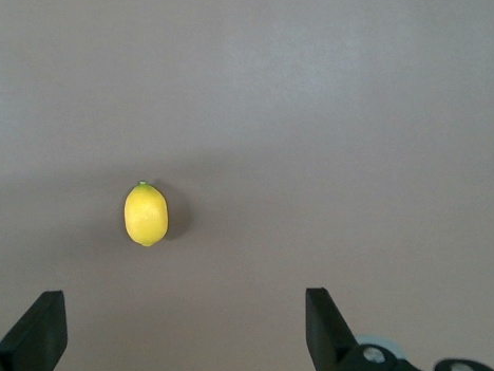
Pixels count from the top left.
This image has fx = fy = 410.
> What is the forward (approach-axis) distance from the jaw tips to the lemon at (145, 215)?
Roughly 396 millimetres.
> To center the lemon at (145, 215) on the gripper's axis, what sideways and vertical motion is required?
Left by 80 millimetres, then down by 81 millimetres.
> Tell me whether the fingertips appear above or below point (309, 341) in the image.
Above.
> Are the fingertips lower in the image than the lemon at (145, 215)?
Yes.
